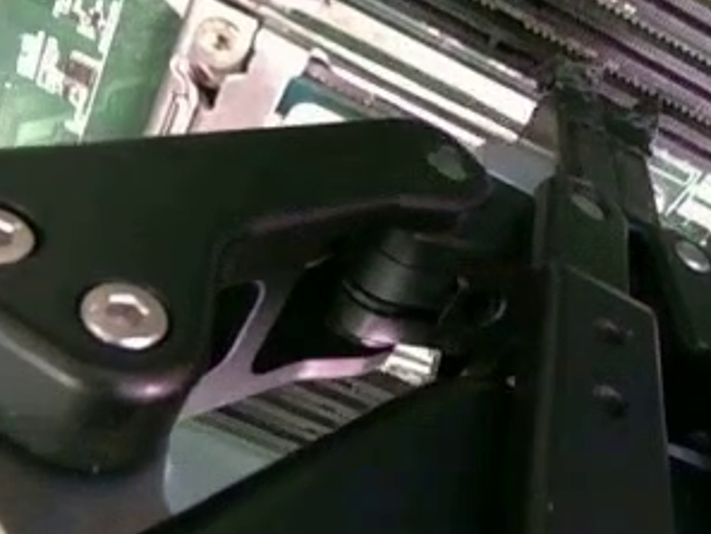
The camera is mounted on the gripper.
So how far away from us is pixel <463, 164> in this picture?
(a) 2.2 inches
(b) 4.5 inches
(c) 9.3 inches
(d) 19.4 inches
(b)

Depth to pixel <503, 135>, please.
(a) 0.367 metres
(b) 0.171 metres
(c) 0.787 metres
(b)

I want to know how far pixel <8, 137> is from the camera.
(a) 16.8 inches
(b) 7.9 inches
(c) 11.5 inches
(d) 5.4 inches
(b)

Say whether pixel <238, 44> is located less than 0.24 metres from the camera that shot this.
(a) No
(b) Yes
(b)

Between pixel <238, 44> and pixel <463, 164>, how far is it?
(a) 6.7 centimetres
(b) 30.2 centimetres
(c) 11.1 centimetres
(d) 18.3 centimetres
(a)

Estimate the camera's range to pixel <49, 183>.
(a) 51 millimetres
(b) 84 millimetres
(b)

